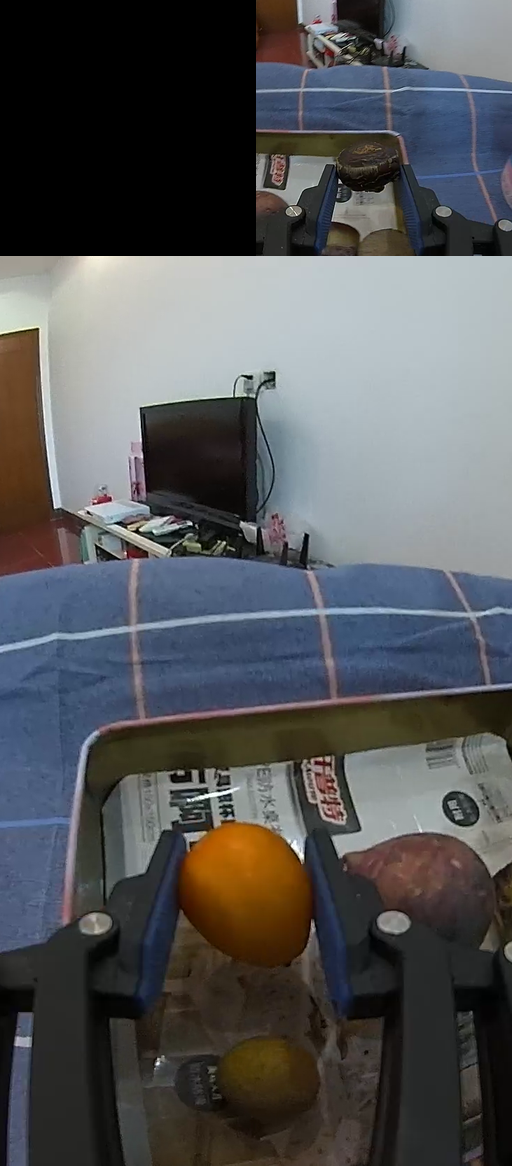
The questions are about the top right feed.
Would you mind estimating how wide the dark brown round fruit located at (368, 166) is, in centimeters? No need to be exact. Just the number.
3
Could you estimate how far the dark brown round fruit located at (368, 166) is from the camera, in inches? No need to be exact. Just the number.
4
